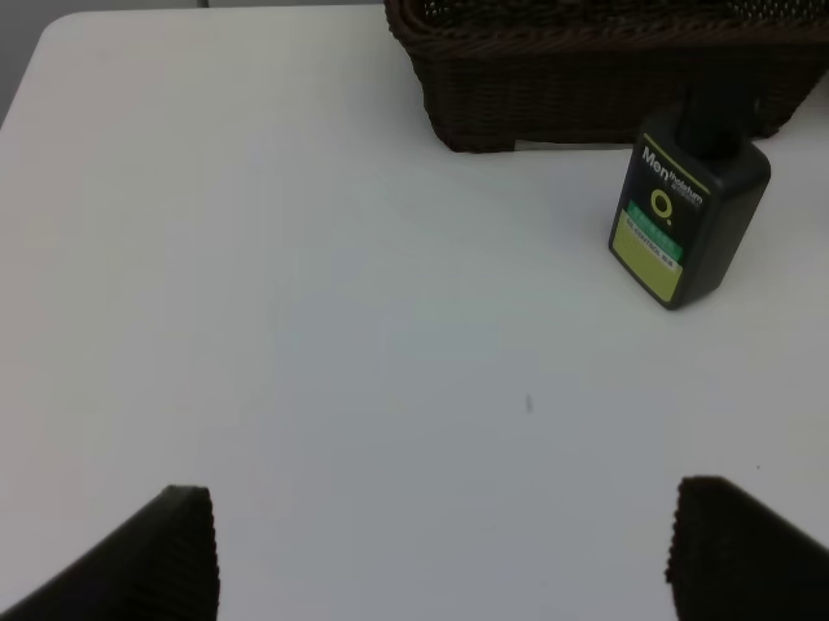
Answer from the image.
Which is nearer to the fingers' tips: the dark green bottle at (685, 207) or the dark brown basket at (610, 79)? The dark green bottle
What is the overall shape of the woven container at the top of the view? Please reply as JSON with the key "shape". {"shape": "rectangular"}
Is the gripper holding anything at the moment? No, nothing
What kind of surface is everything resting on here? A plain white tabletop
